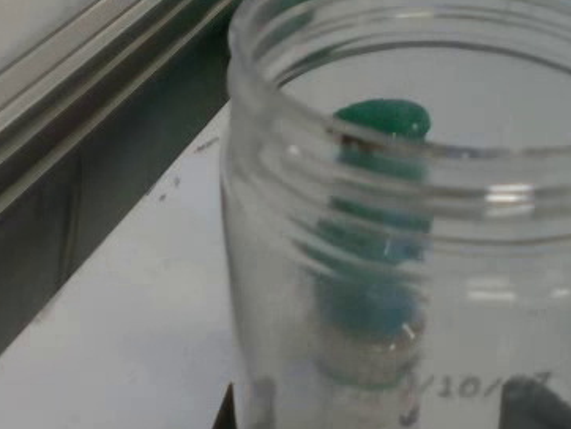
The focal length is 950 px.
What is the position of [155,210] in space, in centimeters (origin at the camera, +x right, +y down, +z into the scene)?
(-6.6, -0.2, 48.4)

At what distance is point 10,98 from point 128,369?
29.7 centimetres

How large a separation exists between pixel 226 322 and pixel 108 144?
45.0 cm

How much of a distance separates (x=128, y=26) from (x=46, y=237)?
0.633ft

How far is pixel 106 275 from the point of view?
439mm

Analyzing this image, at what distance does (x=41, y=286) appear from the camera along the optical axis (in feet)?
2.61

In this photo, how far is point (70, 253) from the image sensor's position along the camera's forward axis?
0.83m

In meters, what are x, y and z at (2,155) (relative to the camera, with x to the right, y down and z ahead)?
(-0.178, -0.037, 0.590)

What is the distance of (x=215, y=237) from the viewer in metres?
0.46

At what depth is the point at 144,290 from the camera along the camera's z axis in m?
0.43

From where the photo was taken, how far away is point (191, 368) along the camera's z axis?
384mm

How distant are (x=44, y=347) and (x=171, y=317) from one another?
5.6 centimetres

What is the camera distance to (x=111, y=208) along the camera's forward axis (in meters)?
0.89

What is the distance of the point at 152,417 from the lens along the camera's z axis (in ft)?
1.19

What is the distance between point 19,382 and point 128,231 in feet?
0.36

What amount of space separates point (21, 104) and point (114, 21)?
5.41 inches

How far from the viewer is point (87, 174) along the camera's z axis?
809 millimetres

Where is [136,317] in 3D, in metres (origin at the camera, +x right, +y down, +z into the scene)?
(-0.065, 0.045, 0.412)
